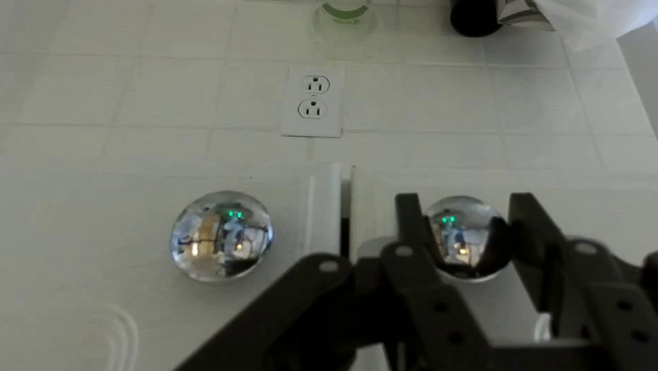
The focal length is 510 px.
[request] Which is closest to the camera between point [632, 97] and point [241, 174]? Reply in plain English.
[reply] Point [241, 174], it seems.
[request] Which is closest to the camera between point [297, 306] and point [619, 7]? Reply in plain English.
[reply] Point [297, 306], it seems.
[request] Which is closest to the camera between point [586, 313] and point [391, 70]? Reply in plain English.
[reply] Point [586, 313], it seems.
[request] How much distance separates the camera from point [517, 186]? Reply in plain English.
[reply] Roughly 7.6 inches.
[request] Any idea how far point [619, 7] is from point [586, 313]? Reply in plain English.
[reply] Somewhere around 20.6 inches.
